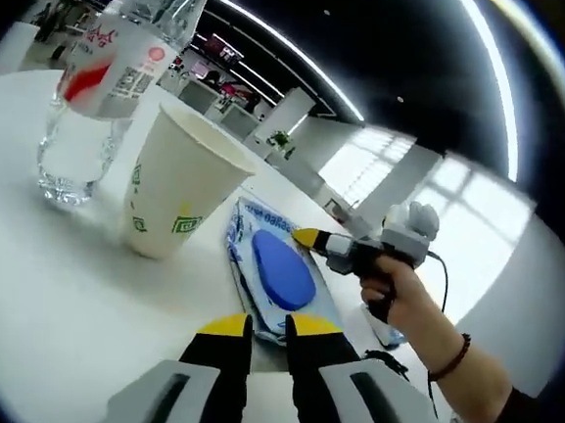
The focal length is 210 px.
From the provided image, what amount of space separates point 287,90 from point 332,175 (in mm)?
3164

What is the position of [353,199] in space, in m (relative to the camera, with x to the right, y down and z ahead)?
(1.267, -0.224, 3.585)

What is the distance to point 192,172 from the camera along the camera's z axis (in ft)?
0.278

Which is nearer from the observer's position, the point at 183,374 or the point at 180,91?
the point at 183,374

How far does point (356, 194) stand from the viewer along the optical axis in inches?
141.17

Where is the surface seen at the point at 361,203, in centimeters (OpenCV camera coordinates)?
(134.1, -14.6, 333.6)

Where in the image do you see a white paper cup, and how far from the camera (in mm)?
(175, 195), 90 mm

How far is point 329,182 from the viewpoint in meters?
4.429

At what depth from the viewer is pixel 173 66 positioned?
8.097 ft

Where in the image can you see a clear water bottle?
(92, 87)

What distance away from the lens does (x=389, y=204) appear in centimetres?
286.7

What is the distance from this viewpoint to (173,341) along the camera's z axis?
0.082 m

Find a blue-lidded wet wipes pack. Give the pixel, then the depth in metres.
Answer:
(276, 268), 0.180 metres

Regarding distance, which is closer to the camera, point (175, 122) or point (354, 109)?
point (175, 122)

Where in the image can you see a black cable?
[389, 361]

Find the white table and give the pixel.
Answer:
[53, 293]

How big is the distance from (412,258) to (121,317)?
25.0 centimetres

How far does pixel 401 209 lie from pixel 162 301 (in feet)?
0.814

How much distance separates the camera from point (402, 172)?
9.688 ft

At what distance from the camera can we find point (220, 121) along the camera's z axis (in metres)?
2.223

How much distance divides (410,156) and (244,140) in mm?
2738

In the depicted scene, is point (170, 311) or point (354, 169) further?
point (354, 169)
